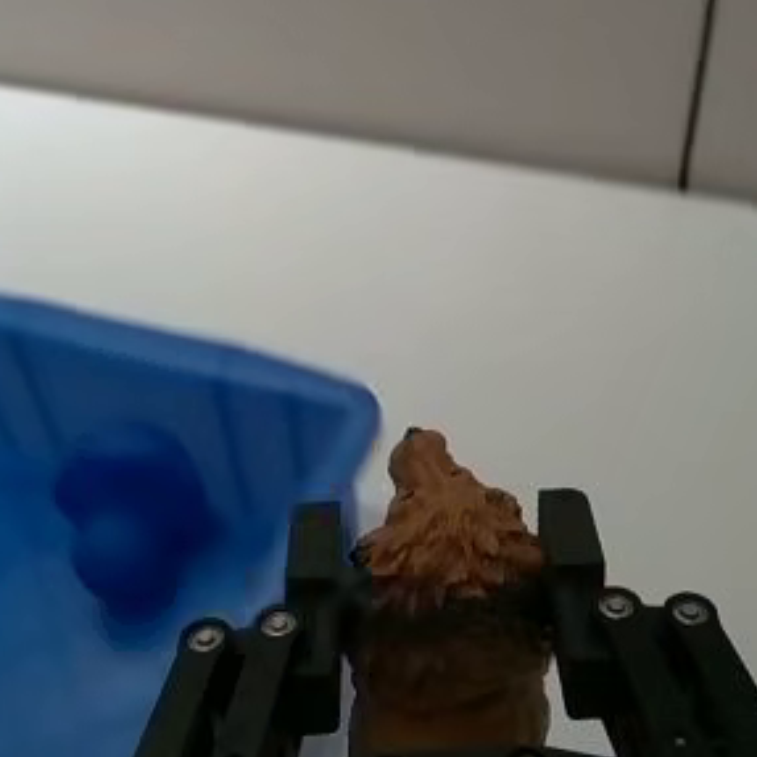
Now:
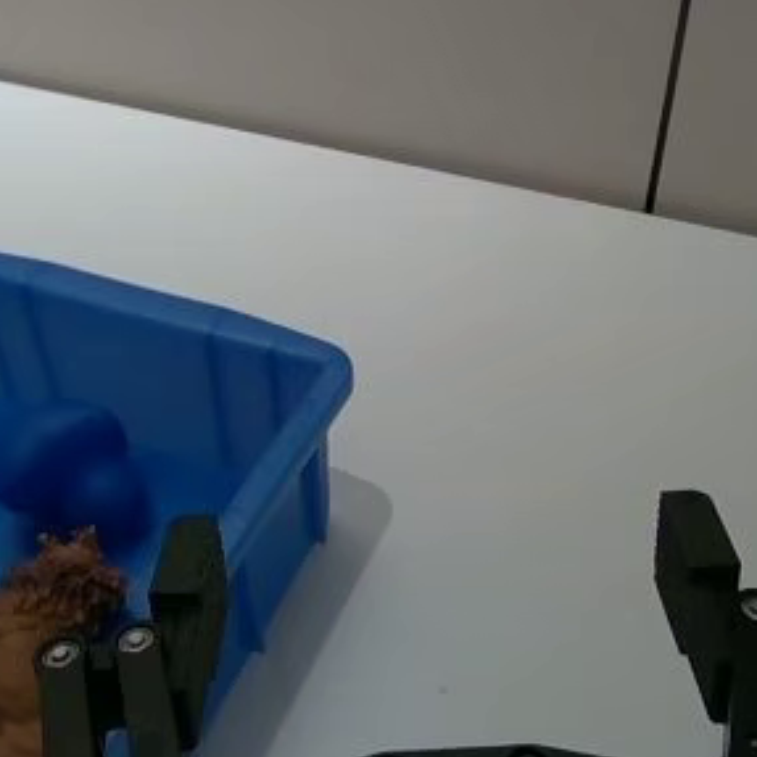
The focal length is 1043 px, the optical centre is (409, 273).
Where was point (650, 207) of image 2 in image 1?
[684, 179]
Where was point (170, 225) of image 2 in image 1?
[169, 235]
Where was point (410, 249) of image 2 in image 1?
[429, 249]
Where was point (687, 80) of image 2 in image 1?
[721, 50]
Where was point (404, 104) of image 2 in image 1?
[414, 88]
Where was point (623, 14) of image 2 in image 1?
out of view
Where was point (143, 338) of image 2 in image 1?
[146, 383]
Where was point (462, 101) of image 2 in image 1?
[476, 83]
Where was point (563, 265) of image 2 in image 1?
[595, 258]
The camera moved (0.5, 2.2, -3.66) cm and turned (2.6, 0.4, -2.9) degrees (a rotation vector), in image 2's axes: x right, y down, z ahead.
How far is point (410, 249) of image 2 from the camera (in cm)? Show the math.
Match in image 1: (429, 249)
Lens distortion: small
Corrected for the turn = (429, 249) rotated by (-2.6, -0.4, 2.9) degrees = (422, 297)
Parallax in y = 297 - 249 = 48 px
Pixels from centre = 297 - 273 = 24 px
Depth = (focal length × move down - pixels from centre × move ahead) / parallax = (1043 × 2.2 - 24 × (-3.66)) / 48 = (2294.6 - (-87.84)) / 48 = 2382.44 / 48 = 49.6 cm
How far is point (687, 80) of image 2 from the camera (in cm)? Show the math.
Match in image 1: (721, 50)
Lens distortion: small
Corrected for the turn = (721, 50) rotated by (-2.6, -0.4, 2.9) degrees = (720, 115)
Parallax in y = 115 - 80 = 35 px
Pixels from centre = 115 - 273 = -158 px
Depth = (focal length × move down - pixels from centre × move ahead) / parallax = (1043 × 2.2 - (-158) × (-3.66)) / 35 = (2294.6 - 578.28) / 35 = 1716.32 / 35 = 49.0 cm
